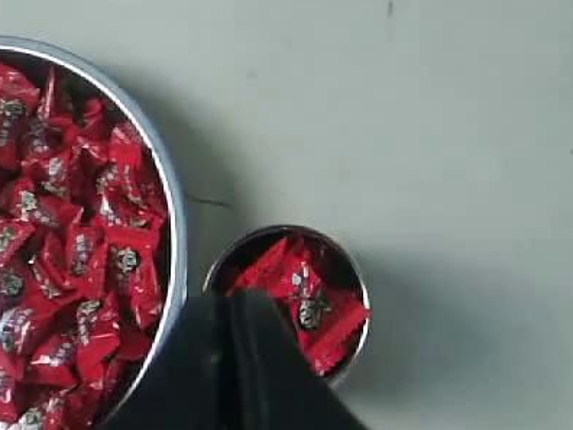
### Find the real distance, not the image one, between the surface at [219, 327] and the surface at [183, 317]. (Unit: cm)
0.6 cm

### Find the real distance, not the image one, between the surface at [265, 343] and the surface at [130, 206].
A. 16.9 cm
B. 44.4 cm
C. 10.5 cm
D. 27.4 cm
D

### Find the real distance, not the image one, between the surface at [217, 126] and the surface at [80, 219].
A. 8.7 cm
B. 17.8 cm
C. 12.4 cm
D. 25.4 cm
A

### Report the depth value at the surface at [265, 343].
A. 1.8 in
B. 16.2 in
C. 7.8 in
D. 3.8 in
D

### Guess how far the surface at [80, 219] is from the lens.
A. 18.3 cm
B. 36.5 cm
B

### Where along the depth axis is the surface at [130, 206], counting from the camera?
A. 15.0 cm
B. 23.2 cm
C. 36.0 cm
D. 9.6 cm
C

